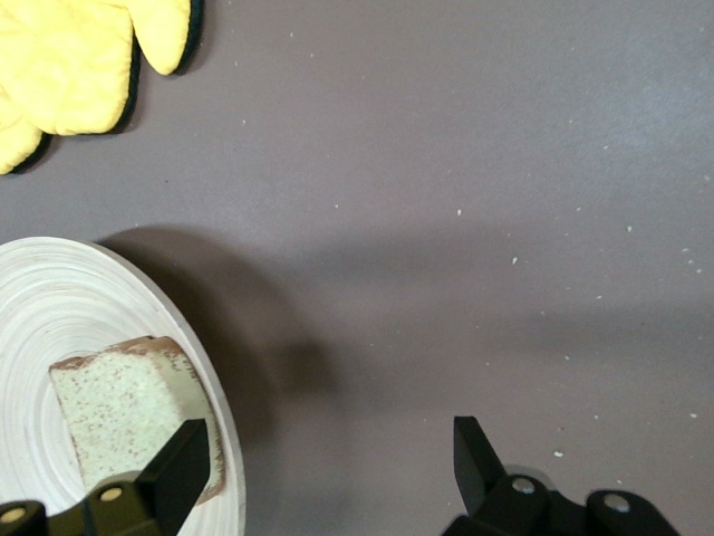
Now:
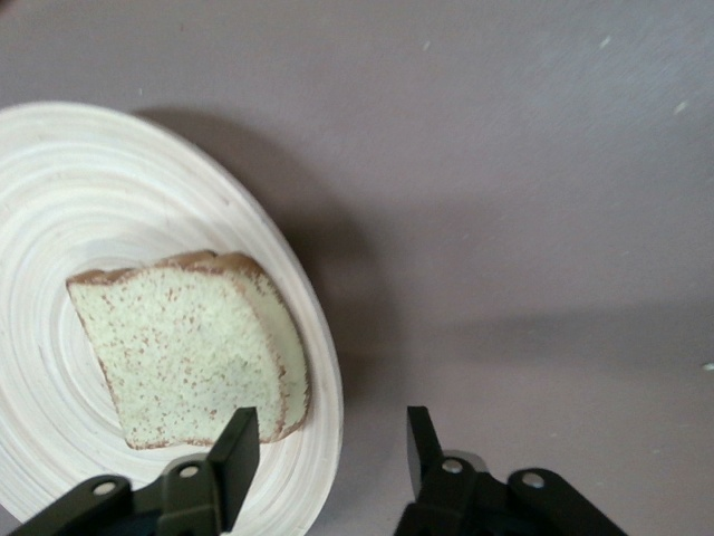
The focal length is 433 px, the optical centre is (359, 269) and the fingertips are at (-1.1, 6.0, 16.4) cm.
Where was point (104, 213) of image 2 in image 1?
[78, 315]
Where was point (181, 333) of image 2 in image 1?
[125, 408]
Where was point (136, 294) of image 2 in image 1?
[94, 375]
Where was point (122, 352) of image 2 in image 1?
[87, 427]
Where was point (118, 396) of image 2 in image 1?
[85, 469]
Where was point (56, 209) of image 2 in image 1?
[45, 312]
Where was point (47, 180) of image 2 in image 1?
[39, 290]
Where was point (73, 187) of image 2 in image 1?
[56, 295]
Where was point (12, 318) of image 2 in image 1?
[6, 401]
